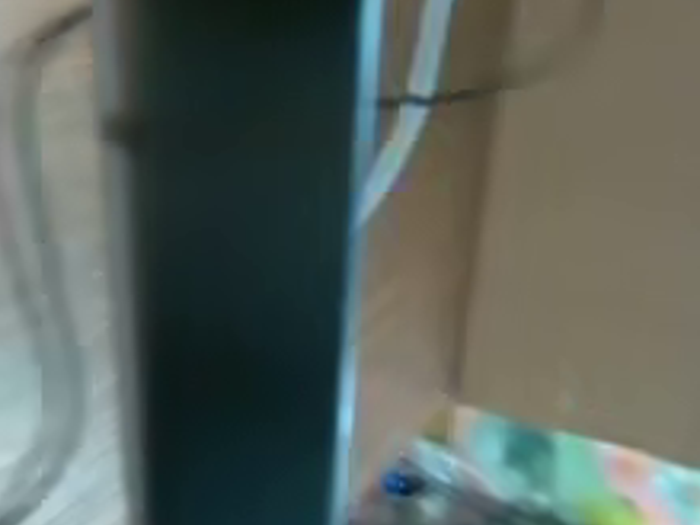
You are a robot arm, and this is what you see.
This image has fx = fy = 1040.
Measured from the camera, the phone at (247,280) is 4.6 centimeters away.
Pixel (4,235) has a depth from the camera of 39.9 centimeters.
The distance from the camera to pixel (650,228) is 93.0 centimeters.
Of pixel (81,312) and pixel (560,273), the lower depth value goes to pixel (81,312).
